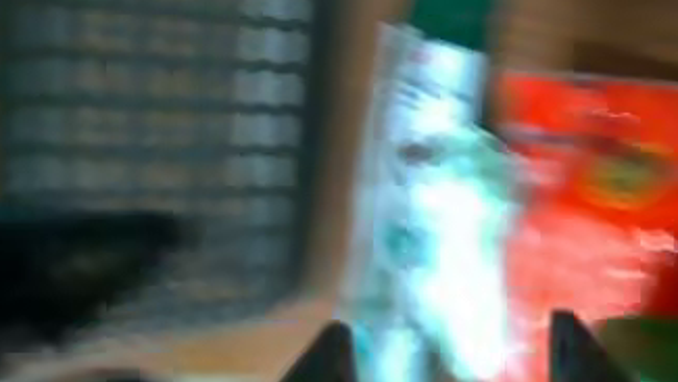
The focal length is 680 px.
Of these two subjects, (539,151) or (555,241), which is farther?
(539,151)

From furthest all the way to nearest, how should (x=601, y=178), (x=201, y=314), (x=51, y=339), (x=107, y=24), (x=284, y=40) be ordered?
(x=201, y=314)
(x=284, y=40)
(x=107, y=24)
(x=51, y=339)
(x=601, y=178)

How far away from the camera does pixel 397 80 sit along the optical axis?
1.470 feet

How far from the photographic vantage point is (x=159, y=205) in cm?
58.4

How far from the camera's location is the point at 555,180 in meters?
0.253

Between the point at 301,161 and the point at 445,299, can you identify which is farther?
the point at 301,161

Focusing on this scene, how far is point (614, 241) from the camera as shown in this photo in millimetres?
224

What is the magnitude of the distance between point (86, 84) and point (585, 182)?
1.345ft

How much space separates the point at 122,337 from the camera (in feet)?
2.000

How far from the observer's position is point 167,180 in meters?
0.579

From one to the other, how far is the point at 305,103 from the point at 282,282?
0.169 meters

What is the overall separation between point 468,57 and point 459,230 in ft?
0.317

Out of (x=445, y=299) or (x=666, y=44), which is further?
(x=445, y=299)

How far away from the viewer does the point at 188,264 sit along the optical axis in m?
0.608

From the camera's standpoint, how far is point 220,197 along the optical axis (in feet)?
1.966

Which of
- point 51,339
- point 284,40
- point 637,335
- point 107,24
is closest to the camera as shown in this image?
point 637,335

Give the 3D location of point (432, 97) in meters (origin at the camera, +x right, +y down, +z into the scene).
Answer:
(0.056, -0.055, 0.393)

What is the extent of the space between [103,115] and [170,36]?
0.079 m

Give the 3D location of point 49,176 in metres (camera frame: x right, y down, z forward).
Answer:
(-0.214, -0.013, 0.542)

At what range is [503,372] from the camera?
11.65 inches

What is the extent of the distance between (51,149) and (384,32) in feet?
0.863

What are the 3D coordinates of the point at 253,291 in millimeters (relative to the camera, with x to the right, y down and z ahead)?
(-74, 89, 641)

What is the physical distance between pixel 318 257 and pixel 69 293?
15.57 inches
